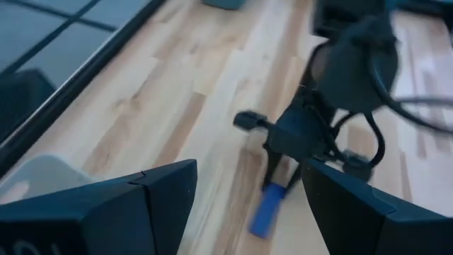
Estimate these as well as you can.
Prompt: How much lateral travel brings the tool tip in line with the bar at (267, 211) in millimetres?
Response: right: 44mm

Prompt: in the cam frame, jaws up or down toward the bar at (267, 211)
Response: down

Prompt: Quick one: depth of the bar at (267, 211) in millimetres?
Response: 322mm

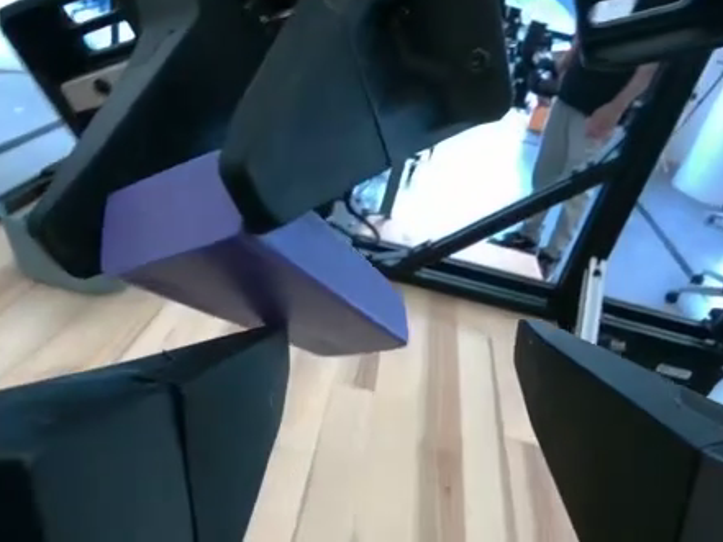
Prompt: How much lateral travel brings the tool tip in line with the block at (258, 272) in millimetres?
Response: left: 26mm

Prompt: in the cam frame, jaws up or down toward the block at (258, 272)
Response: up

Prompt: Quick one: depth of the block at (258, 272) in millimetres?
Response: 91mm

